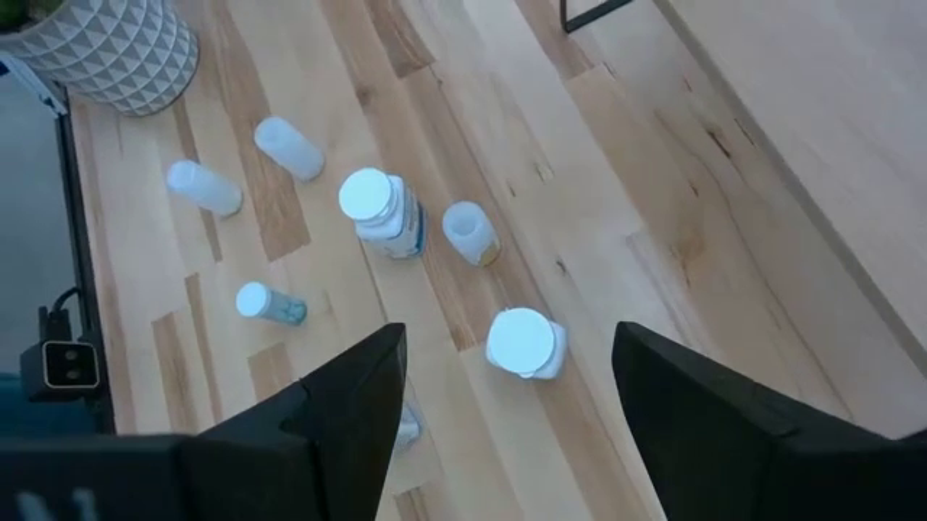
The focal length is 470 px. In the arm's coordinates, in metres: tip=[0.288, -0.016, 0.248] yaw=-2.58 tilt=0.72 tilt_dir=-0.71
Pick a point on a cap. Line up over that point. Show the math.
Cap: at (519, 342)
Going straight down, the gripper lands at: (573, 397)
Offset right in the image ≈ -0.025 m
Offset up in the image ≈ 0.029 m
Image right, in the arm's axes = (cos(yaw), sin(yaw)) = (cos(-2.58), sin(-2.58)) = (-0.846, -0.533)
Image up, in the arm's axes = (-sin(yaw), cos(yaw)) = (0.533, -0.846)
Move = offset right × image right + offset up × image up = -0.025 × (-0.846, -0.533) + 0.029 × (0.533, -0.846) = (0.037, -0.011) m
Target = tip + move = (0.288, -0.016) + (0.037, -0.011) = (0.325, -0.027) m
Distance to move = √(0.037² + (-0.011)²) = 0.039 m
Lined up already (within 0.02 m)? 0.039 ≥ 0.02, so no
